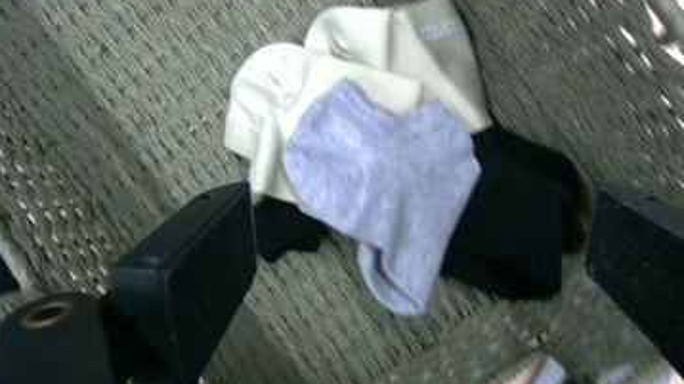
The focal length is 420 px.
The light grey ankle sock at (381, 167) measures 0.078 meters across.
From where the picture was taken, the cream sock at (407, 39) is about 0.222 meters away.
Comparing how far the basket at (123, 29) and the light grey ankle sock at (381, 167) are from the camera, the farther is the basket.
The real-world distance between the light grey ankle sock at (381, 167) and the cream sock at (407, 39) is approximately 0.075 meters.
